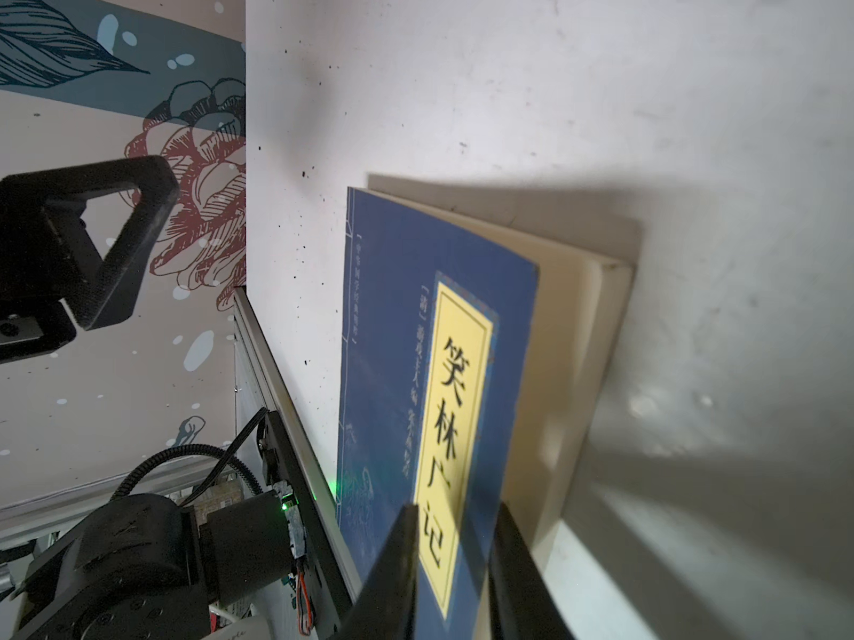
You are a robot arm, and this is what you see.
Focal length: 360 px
<question>the navy book relative to the jaws, all three axes please
A. 0 centimeters to the left, 5 centimeters down, 3 centimeters forward B. 0 centimeters to the left, 5 centimeters up, 3 centimeters forward</question>
<answer>B</answer>
